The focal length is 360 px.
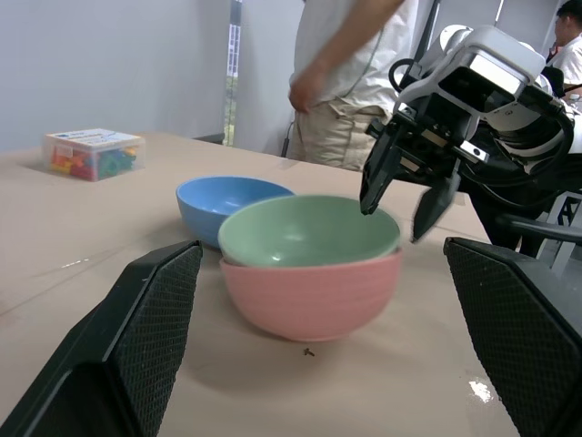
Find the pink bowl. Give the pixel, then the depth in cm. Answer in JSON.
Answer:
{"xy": [309, 291], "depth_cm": 21.1}

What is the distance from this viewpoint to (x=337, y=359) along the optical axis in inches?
9.91

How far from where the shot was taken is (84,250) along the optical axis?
1.183 ft

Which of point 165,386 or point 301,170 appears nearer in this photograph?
point 165,386

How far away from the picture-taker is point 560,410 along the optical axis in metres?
0.060

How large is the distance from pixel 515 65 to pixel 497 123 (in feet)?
0.488

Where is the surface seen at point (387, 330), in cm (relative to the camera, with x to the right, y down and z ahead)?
(7.4, 8.8, 28.6)

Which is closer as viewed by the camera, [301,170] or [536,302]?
[536,302]

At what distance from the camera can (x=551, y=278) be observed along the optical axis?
69 millimetres

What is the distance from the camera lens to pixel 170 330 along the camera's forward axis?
0.078 m

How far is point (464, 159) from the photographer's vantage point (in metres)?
0.276

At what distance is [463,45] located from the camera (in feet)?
0.746

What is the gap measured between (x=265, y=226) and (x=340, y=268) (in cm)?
13.3

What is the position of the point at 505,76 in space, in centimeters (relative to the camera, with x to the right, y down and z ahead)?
(12.6, -8.6, 21.3)

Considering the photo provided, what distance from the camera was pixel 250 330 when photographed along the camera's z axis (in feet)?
0.886

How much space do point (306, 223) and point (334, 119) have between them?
687 mm

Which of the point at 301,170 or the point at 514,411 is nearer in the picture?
the point at 514,411

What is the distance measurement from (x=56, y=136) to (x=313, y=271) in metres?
0.546
